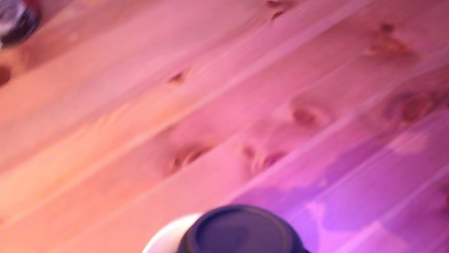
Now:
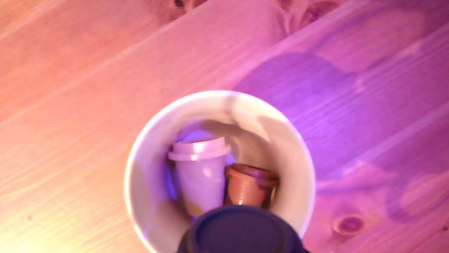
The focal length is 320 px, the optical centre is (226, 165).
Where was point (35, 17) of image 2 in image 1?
[77, 181]
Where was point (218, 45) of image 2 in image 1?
[205, 187]
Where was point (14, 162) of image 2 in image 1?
out of view
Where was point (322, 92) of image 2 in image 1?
[286, 213]
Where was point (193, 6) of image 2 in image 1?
[187, 163]
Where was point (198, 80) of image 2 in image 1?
[191, 212]
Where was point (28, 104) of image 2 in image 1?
[66, 242]
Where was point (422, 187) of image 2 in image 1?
out of view
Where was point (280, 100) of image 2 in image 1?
hidden
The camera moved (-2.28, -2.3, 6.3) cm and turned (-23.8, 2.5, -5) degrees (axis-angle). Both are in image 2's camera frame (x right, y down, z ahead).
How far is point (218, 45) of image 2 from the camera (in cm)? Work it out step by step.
Same point in image 1: (205, 187)
Lens distortion: small
Corrected for the turn = (205, 187) rotated by (23.8, -2.5, 5) degrees = (193, 47)
Parallax in x = 193 − 218 = -25 px
Pixels from centre = 193 − 226 = -33 px
Depth = (focal length × move right − pixels from centre × move ahead) / parallax = (320 × (-2.28) − (-33) × 6.3) / (-25) = (-729.6 − (-207.9)) / (-25) = -521.7 / (-25) = 20.9 cm
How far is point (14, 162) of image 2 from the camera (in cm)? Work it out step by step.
Same point in image 1: out of view, so can't triangulate
Depth ≈ 20.5 cm
